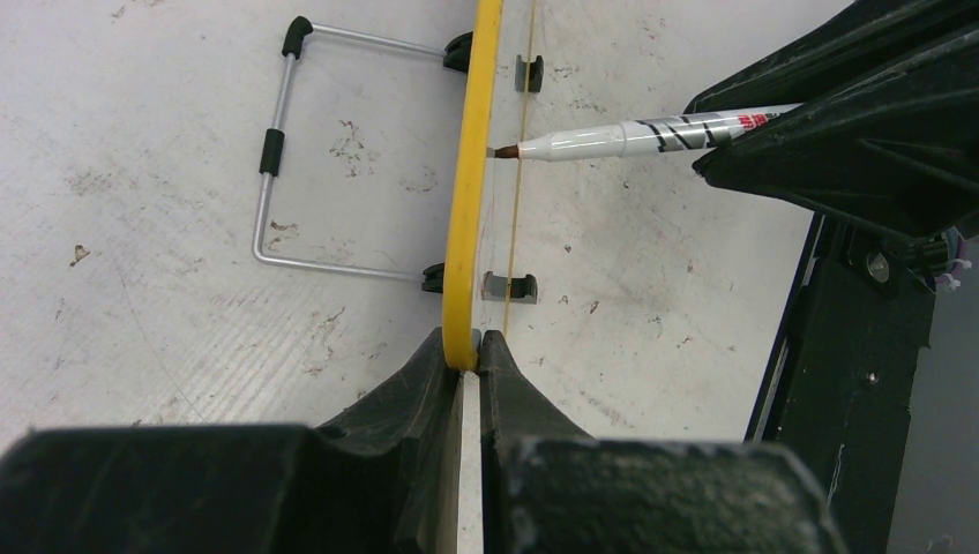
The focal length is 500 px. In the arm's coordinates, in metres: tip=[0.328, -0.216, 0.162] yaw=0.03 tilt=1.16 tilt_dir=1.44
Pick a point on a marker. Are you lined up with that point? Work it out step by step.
Marker: at (695, 132)
Where the gripper would land if it went straight down: (384, 372)
Gap right in the image: about 0.050 m
Gap up in the image: about 0.056 m
Image right, in the arm's axes = (cos(yaw), sin(yaw)) = (cos(0.03), sin(0.03)) = (1.000, 0.030)
Image up, in the arm's axes = (-sin(yaw), cos(yaw)) = (-0.030, 1.000)
Move = gap right * image right + gap up * image up = 0.050 * (1.000, 0.030) + 0.056 * (-0.030, 1.000) = (0.048, 0.058) m
Target = tip + move = (0.328, -0.216) + (0.048, 0.058) = (0.376, -0.158) m
Length of the move = sqrt(0.048^2 + 0.058^2) = 0.075 m
Lined up (within 0.02 m)? 0.075 >= 0.02, so no
